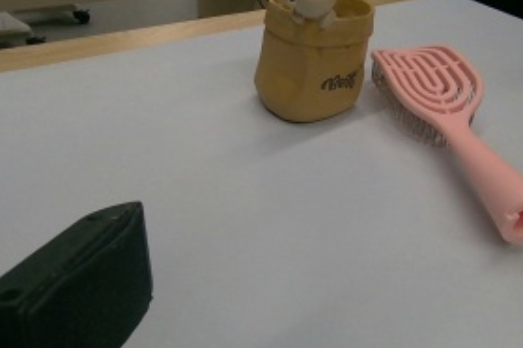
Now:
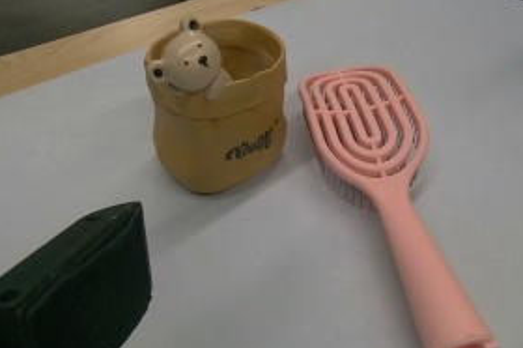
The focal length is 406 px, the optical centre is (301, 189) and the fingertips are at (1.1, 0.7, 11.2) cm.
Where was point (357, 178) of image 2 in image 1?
[427, 113]
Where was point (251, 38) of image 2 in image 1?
[341, 4]
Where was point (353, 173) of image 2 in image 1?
[424, 108]
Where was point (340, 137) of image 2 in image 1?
[411, 85]
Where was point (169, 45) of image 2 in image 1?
out of view
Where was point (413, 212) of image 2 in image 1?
[474, 136]
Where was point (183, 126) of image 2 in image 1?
[294, 54]
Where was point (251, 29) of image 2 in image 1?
out of view
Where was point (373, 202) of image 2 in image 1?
[439, 130]
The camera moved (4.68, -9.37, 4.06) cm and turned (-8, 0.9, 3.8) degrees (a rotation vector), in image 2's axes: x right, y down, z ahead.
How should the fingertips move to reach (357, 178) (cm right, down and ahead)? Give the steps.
Same point in image 1: (427, 113)
Lens distortion: small
Without the rotation = (427, 113) rotated by (8, -0.9, -3.8) degrees = (417, 44)
Shift in y = 44 - 178 = -134 px
Pixels from centre = 44 - 189 = -145 px
Depth = (focal length * move down - pixels from centre * move ahead) / shift = (406 * (-9.37) - (-145) * 4.06) / (-134) = (-3804.22 - (-588.7)) / (-134) = -3215.52 / (-134) = 24.0 cm
Right of the camera = (x - centre x) * depth / focal length = (357 - 301) * 24.0 / 406 = 3.3 cm
Down from the camera = (y - centre y) * depth / focal length = (178 - 189) * 24.0 / 406 = -0.7 cm
Offset = (right, down, depth) - fingertips = (3.3, -0.7, 24.0) - (1.1, 0.7, 11.2) = (2.2, -1.4, 12.8) cm
Would closing now pinch that exact spot? no
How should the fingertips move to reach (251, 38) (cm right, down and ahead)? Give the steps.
Same point in image 1: (341, 4)
Lens distortion: small
Without the rotation = (341, 4) rotated by (8, -0.9, -3.8) degrees = (322, -72)
Shift in y = -72 - 38 = -110 px
Pixels from centre = -72 - 189 = -261 px
Depth = (focal length * move down - pixels from centre * move ahead) / shift = (406 * (-9.37) - (-261) * 4.06) / (-110) = (-3804.22 - (-1059.66)) / (-110) = -2744.56 / (-110) = 25.0 cm
Right of the camera = (x - centre x) * depth / focal length = (251 - 301) * 25.0 / 406 = -3.1 cm
Down from the camera = (y - centre y) * depth / focal length = (38 - 189) * 25.0 / 406 = -9.3 cm
Offset = (right, down, depth) - fingertips = (-3.1, -9.3, 25.0) - (1.1, 0.7, 11.2) = (-4.2, -10.0, 13.8) cm
Would closing now pinch that exact spot? no
